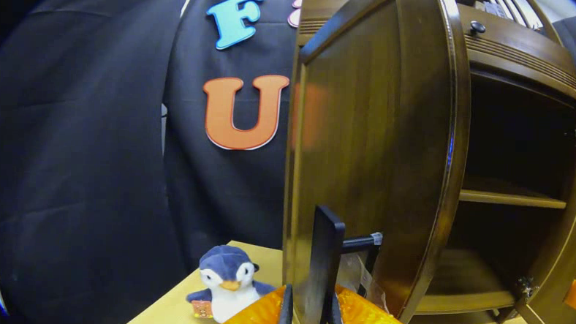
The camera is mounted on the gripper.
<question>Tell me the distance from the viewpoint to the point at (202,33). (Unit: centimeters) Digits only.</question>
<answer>74.7</answer>
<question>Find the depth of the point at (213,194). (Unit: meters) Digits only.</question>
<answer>0.813</answer>
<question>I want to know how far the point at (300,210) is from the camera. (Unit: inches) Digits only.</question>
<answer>12.6</answer>
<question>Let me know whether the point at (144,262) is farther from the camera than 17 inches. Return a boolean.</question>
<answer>True</answer>
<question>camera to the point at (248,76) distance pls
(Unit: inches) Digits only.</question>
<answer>29.7</answer>
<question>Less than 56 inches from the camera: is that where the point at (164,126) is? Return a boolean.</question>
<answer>True</answer>
